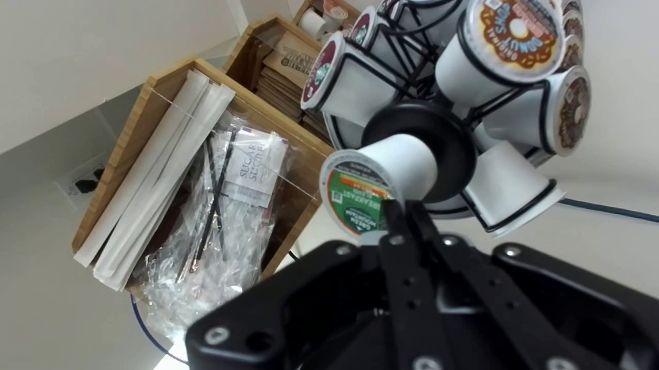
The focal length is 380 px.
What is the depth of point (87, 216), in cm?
34.0
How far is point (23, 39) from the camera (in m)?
0.29
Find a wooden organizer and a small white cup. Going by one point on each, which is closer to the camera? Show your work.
Wooden organizer: pixel (168, 85), depth ≈ 31.0 cm
Small white cup: pixel (506, 186), depth ≈ 21.7 cm
Depths: 21.7 < 31.0
Closer: small white cup
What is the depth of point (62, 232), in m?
0.73
